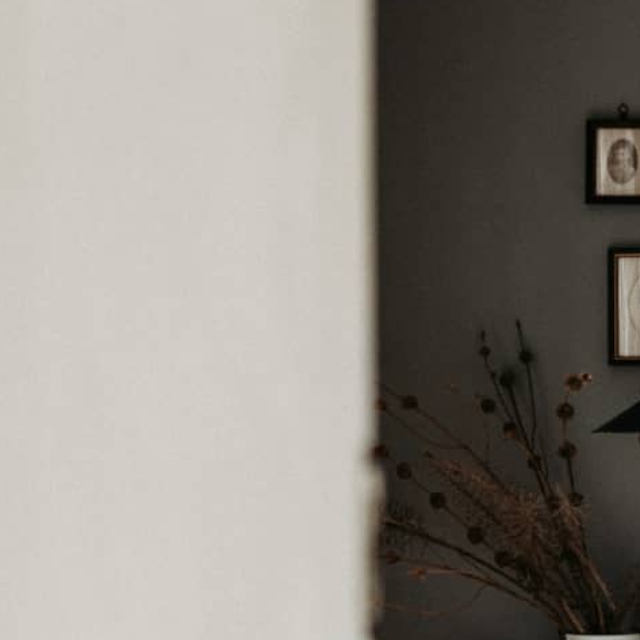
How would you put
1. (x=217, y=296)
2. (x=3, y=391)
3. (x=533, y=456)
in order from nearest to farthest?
(x=3, y=391) < (x=217, y=296) < (x=533, y=456)

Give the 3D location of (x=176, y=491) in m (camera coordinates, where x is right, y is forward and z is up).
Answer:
(-0.04, 0.45, -0.05)

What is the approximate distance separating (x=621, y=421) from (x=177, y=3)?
9.39 ft

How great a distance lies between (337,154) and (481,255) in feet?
9.18

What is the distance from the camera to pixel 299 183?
0.66 metres

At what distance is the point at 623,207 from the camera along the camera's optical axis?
3628 millimetres

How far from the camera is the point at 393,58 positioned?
12.4 ft

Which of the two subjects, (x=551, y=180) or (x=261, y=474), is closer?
(x=261, y=474)

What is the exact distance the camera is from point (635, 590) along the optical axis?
139 inches

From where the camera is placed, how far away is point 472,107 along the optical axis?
12.2 ft

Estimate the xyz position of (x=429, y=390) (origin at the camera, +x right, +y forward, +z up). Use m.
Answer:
(0.24, 3.68, -0.16)

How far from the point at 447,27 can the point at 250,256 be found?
3273 millimetres

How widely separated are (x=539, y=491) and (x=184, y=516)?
319cm

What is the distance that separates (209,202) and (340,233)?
392 millimetres

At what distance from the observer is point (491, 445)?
3.63 meters

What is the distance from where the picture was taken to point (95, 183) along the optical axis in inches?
15.3

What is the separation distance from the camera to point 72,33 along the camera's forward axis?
0.37m

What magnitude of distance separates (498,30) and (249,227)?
326 cm

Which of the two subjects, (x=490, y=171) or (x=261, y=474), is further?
(x=490, y=171)

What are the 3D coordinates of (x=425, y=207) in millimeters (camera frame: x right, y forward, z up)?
(237, 3721, 252)

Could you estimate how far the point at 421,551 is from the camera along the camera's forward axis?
3641 mm

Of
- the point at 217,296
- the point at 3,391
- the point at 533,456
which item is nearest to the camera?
the point at 3,391
